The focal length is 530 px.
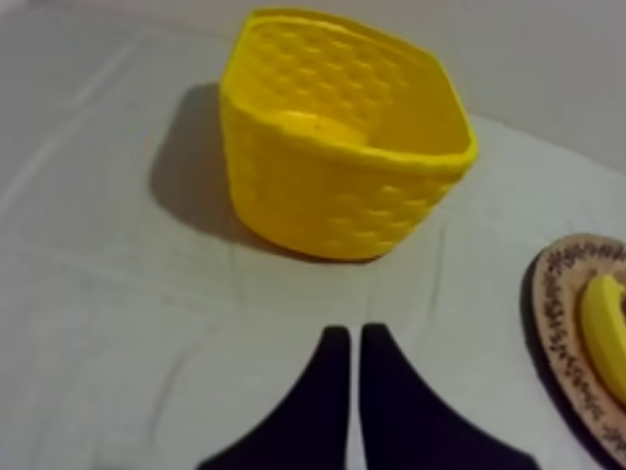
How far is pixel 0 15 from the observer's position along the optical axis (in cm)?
55.2

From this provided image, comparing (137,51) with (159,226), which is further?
(137,51)

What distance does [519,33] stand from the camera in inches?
23.67

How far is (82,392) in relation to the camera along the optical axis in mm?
273

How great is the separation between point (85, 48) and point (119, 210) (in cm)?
27.2

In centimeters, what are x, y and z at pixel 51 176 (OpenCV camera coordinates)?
(-21.3, -4.7, 39.1)

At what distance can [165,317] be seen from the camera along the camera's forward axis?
0.331m

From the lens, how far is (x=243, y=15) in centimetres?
61.5

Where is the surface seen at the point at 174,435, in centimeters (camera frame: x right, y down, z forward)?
(-7.8, 11.0, 27.3)

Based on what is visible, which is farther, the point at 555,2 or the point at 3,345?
the point at 555,2

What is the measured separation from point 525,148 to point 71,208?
551 mm

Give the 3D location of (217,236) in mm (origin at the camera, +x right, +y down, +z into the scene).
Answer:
(-72, 1, 398)

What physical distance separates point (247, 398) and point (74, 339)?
0.367 ft

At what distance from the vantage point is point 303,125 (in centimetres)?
52.9

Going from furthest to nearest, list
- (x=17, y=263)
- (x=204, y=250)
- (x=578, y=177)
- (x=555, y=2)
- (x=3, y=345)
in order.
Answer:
(x=578, y=177), (x=555, y=2), (x=204, y=250), (x=17, y=263), (x=3, y=345)

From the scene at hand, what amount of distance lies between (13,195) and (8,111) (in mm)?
121

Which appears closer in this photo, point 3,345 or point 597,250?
point 3,345

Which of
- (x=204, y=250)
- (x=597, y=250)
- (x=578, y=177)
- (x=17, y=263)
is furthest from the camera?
(x=578, y=177)

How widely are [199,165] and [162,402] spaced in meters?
0.227

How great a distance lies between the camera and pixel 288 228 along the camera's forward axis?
14.77 inches

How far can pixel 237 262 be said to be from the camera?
0.384m

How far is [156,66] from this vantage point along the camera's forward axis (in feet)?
1.803

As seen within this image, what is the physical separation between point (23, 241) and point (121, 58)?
0.956 ft
